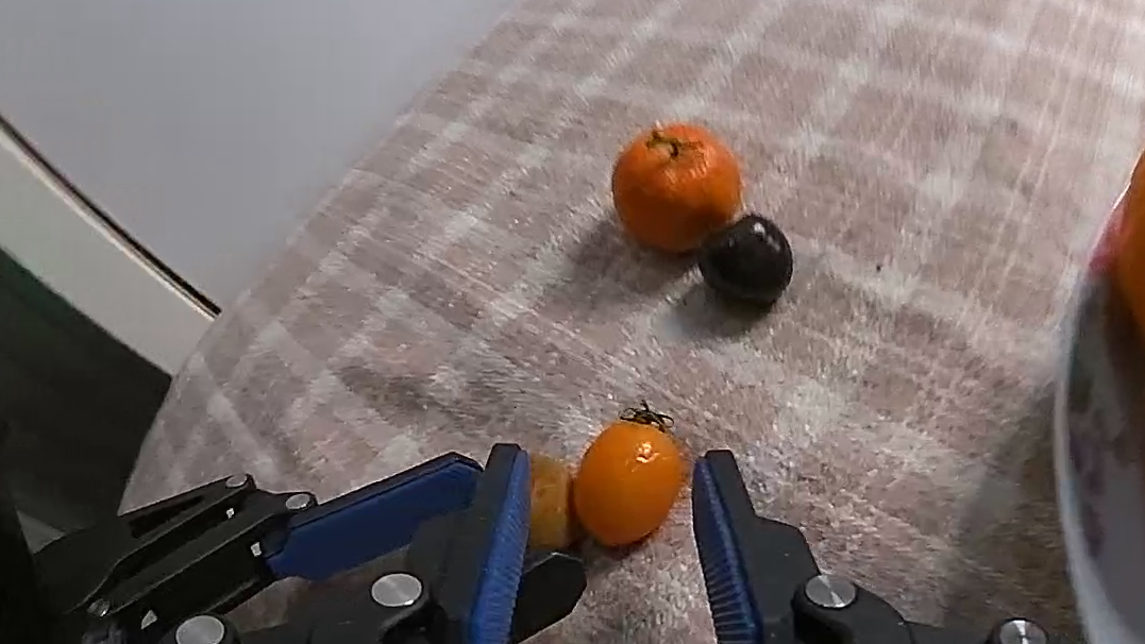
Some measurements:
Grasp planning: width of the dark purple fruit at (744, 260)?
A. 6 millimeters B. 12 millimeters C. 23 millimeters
C. 23 millimeters
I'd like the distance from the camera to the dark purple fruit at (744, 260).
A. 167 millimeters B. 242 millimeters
A. 167 millimeters
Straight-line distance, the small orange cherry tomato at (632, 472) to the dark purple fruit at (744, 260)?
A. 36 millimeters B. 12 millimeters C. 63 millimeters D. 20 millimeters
C. 63 millimeters
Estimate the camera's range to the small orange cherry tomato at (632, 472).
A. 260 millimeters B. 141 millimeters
B. 141 millimeters
